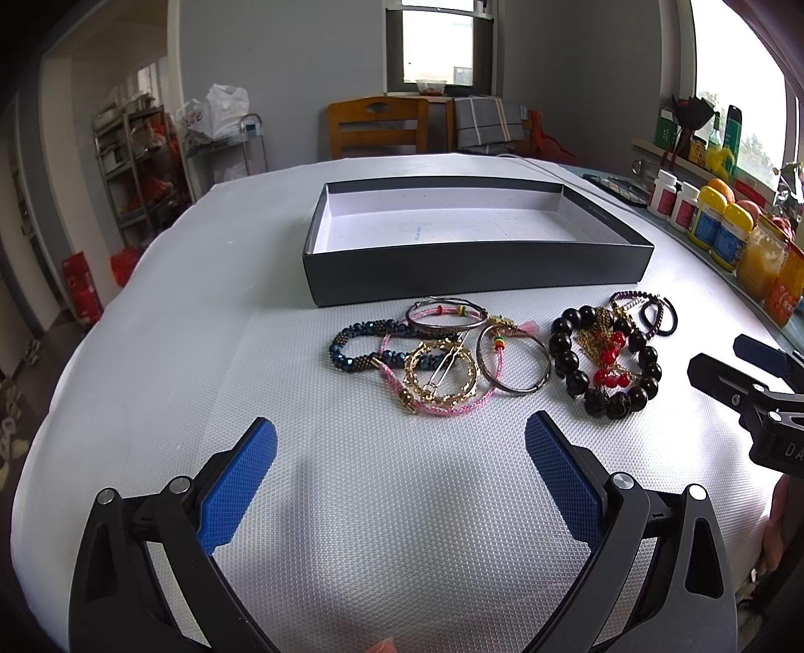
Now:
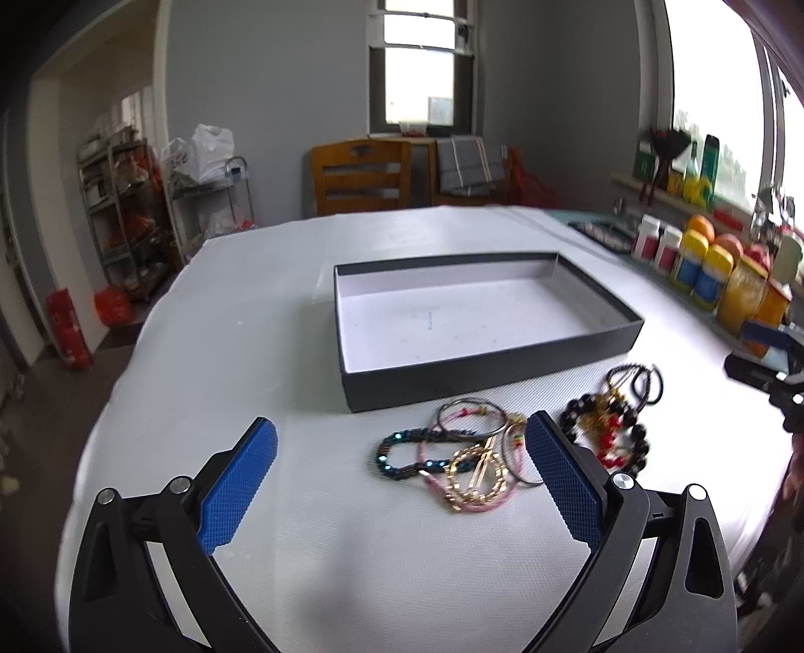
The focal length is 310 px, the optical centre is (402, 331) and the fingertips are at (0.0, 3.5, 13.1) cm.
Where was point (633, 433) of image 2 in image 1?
[641, 359]
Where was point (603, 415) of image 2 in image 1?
[605, 331]
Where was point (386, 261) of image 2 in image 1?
[379, 180]
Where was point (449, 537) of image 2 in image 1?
[401, 444]
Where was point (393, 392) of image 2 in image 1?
[362, 284]
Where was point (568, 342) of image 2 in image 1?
[563, 248]
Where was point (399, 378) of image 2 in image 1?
[367, 265]
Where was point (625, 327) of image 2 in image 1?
[631, 246]
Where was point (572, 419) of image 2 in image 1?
[567, 328]
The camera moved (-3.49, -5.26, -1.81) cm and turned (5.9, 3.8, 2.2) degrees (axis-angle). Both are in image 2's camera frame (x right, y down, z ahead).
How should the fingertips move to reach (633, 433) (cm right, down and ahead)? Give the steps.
In image 1: (641, 359)
Lens distortion: too large to triangulate
Estimated depth ≈ 18.1 cm
Right of the camera ≈ 18.0 cm
Down from the camera ≈ 7.9 cm
From the fingertips = (right, down, depth) − fingertips = (18.0, 7.9, 18.1) − (0.0, 3.5, 13.1) = (18.0, 4.4, 5.0) cm
If I closed now, would that point be between the fingertips? no
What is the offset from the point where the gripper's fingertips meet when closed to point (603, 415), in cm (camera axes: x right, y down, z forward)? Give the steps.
In image 1: (605, 331)
Lens distortion: too large to triangulate
Estimated depth ≈ 19.7 cm
Right of the camera ≈ 15.6 cm
Down from the camera ≈ 6.5 cm
From the fingertips = (right, down, depth) − fingertips = (15.6, 6.5, 19.7) − (0.0, 3.5, 13.1) = (15.6, 3.0, 6.6) cm
If I closed now, would that point be between the fingertips? no
